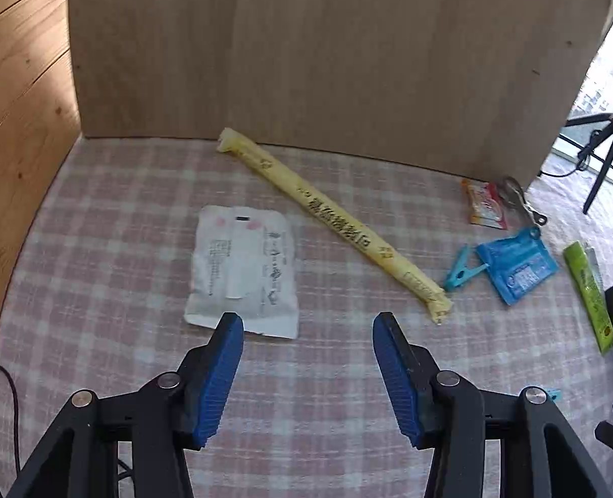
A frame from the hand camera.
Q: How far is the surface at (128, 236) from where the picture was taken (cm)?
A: approx. 20.4 centimetres
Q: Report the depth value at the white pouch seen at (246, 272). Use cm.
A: approx. 20.7 centimetres
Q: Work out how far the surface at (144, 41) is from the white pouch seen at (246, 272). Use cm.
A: approx. 19.6 centimetres
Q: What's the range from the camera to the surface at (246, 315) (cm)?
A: approx. 19.2 centimetres
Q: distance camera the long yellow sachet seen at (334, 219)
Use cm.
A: approx. 23.5 centimetres
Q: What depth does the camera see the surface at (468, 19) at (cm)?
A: approx. 15.6 centimetres
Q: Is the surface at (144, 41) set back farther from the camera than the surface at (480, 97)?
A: no
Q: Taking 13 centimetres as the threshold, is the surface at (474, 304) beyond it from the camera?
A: yes
